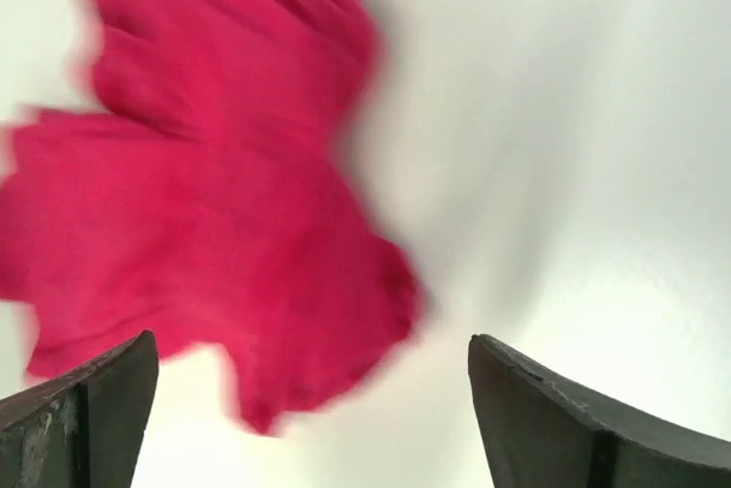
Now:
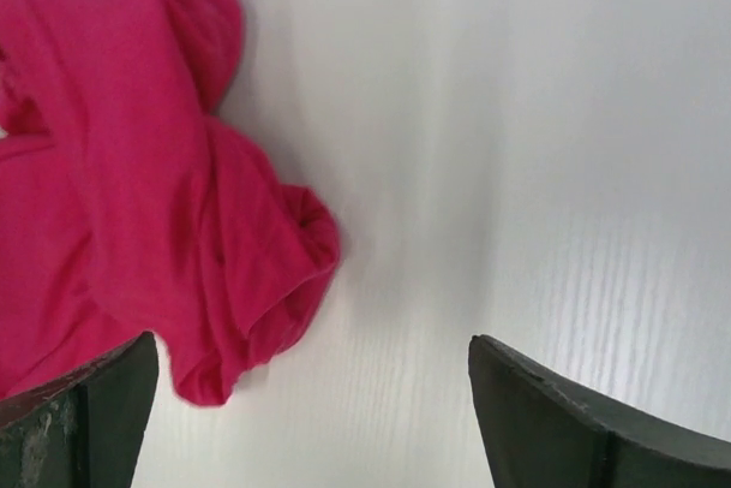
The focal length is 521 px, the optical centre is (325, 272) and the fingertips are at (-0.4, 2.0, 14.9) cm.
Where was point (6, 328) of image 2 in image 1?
[71, 291]
